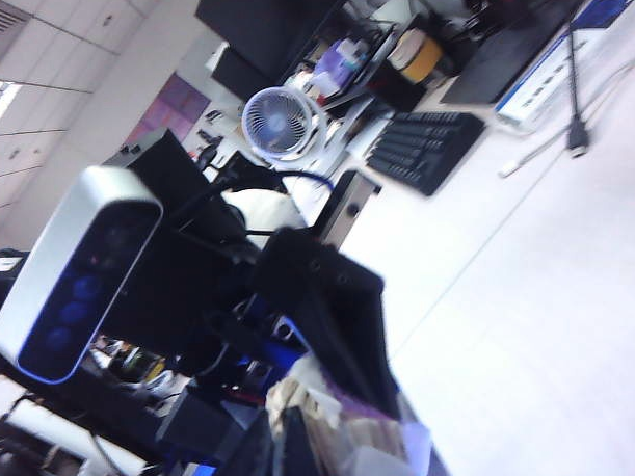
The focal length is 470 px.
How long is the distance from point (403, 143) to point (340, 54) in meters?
0.437

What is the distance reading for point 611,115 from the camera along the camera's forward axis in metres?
0.467

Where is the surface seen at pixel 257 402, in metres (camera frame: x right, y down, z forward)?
(-0.025, 0.070, 0.202)

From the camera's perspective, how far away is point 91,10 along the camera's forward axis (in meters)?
4.529

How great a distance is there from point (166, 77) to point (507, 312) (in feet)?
18.189

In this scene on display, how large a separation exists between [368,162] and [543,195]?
0.550m

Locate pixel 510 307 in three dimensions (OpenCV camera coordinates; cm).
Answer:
(17.4, 6.2, 42.4)

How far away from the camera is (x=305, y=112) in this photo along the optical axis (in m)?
1.389

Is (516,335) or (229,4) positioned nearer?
(516,335)

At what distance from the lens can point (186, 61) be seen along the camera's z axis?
517.1 cm

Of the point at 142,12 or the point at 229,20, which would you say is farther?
the point at 142,12

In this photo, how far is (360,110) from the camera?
127.6 cm

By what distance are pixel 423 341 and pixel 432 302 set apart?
1.97 inches

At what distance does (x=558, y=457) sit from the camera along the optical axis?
1.000 feet

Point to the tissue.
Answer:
[346, 438]

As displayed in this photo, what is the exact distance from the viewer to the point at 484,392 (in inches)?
15.35

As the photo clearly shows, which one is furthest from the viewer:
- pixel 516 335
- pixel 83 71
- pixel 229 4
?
pixel 83 71

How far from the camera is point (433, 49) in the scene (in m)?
0.960
